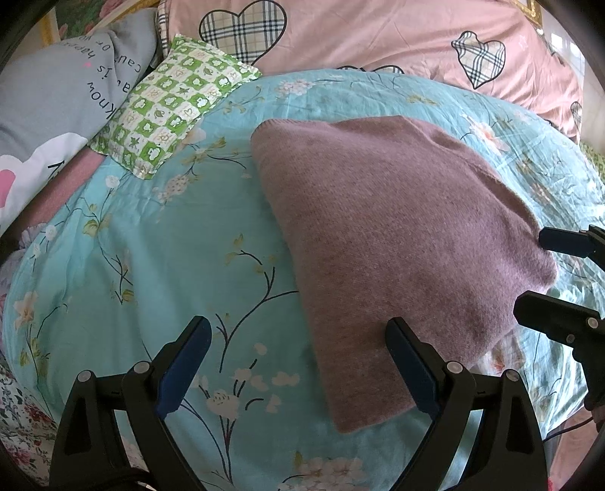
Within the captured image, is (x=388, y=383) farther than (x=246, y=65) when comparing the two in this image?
No

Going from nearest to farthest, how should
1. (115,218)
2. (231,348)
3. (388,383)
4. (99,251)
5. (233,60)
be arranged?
(388,383) → (231,348) → (99,251) → (115,218) → (233,60)

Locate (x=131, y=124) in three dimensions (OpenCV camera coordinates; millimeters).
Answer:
(-315, -247, 307)

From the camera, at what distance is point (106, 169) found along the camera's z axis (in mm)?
313

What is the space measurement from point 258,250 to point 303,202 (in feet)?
0.220

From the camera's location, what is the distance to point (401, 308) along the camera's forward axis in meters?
0.117

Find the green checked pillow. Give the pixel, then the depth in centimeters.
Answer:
[170,106], 33.0 centimeters

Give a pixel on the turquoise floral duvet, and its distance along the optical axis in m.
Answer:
(151, 246), 0.224 m

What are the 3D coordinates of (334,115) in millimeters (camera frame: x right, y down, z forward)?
(60, -227, 329)

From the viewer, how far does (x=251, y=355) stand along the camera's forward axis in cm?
14.9

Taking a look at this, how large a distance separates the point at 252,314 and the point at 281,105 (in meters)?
0.361

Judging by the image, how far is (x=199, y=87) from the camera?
0.353 metres

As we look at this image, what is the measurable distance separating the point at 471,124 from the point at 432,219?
0.376 m

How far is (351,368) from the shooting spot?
115 millimetres

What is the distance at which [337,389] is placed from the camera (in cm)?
11.4

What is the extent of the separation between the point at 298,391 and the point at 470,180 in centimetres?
21.2

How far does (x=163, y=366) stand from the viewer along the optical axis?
6.8cm

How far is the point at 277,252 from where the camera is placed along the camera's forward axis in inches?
7.84

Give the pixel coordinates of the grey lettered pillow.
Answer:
(56,106)

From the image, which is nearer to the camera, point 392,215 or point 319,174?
point 392,215
